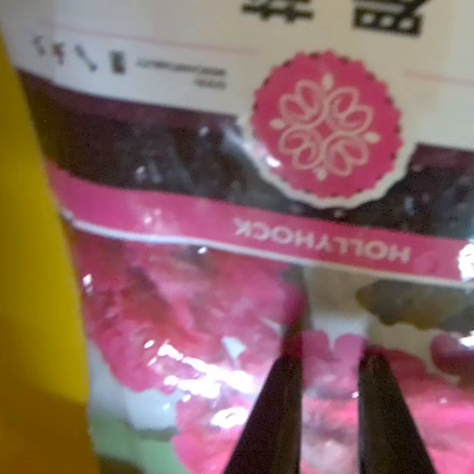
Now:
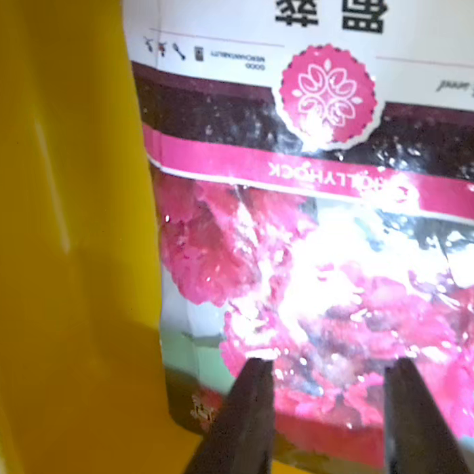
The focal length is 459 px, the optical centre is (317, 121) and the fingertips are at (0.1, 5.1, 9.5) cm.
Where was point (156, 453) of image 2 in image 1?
out of view
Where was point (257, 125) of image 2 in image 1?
[215, 169]
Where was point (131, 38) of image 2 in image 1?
[9, 32]
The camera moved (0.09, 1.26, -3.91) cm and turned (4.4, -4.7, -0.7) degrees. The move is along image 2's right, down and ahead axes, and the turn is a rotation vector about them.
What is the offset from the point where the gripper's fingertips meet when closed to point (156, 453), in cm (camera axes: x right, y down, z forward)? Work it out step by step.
Match in image 1: out of view, so can't triangulate
Depth by eye ~ 15.8 cm
Right of the camera ~ -5.6 cm
Down from the camera ~ 10.7 cm
From the fingertips = (right, down, depth) - fingertips = (-5.6, 10.7, 15.8) - (0.1, 5.1, 9.5) = (-5.7, 5.6, 6.3) cm
If I closed now, would that point be between the fingertips? no
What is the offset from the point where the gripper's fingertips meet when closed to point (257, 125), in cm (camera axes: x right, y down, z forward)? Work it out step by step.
Match in image 1: (215, 169)
Lens distortion: small
Corrected for the turn = (215, 169) rotated by (-4.4, 4.7, 0.7) degrees = (252, 203)
Shift in y = 203 - 125 = 78 px
Pixels from centre = 203 - 121 = 82 px
Depth = (focal length * move down - pixels from centre * move ahead) / shift = (459 * 1.26 - 82 * (-3.91)) / 78 = (578.34 - (-320.62)) / 78 = 898.96 / 78 = 11.5 cm
Right of the camera = (x - centre x) * depth / focal length = (257 - 317) * 11.5 / 459 = -1.5 cm
Down from the camera = (y - centre y) * depth / focal length = (125 - 121) * 11.5 / 459 = 0.1 cm
From the fingertips = (right, down, depth) - fingertips = (-1.5, 0.1, 11.5) - (0.1, 5.1, 9.5) = (-1.6, -5.0, 2.0) cm
If I closed now, would that point be between the fingertips? no
